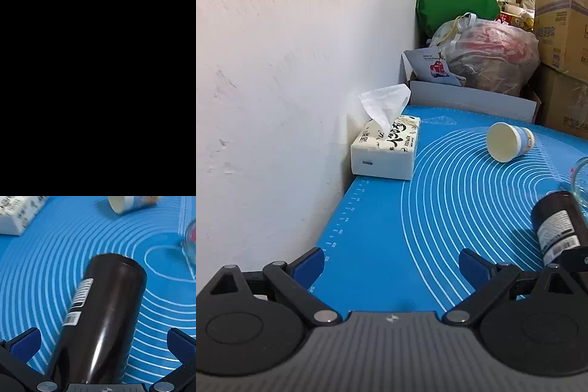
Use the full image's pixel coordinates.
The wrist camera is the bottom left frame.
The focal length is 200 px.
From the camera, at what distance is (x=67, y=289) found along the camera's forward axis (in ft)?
0.825

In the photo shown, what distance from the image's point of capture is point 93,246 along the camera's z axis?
28.5 centimetres

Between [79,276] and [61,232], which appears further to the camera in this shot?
[61,232]

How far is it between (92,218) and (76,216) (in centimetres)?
2.9

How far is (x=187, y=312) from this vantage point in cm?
21.8

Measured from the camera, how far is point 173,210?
0.320m

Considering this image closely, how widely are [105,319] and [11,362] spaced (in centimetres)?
9.5

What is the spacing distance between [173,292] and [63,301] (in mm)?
137

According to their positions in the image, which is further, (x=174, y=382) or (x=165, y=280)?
(x=165, y=280)

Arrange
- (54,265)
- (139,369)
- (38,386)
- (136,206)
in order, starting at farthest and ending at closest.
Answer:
(136,206) → (54,265) → (139,369) → (38,386)

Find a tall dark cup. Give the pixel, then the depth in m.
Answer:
(105, 310), 0.161 m

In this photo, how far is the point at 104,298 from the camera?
6.51 inches

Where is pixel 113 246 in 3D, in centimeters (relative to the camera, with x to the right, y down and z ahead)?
(2.2, -6.9, 28.3)

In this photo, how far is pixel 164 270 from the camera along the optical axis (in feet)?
0.828

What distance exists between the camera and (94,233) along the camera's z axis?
0.300 m

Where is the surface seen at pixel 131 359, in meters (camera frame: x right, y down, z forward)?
(0.035, 0.069, 0.198)

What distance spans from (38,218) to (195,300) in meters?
0.303

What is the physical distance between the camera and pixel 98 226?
311mm
